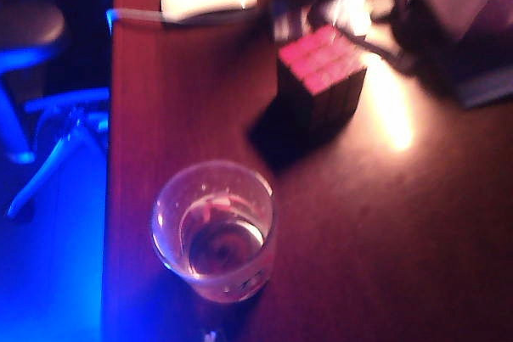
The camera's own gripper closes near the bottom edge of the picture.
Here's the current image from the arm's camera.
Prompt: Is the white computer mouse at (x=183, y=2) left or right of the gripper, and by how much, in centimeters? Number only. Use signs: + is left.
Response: 7.2

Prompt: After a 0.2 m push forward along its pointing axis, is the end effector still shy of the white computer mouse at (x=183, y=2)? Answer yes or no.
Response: yes

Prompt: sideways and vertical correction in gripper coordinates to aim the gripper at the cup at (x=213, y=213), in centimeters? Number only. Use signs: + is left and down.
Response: 2.1, 9.5

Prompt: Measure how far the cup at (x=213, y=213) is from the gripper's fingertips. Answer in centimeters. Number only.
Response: 21.0

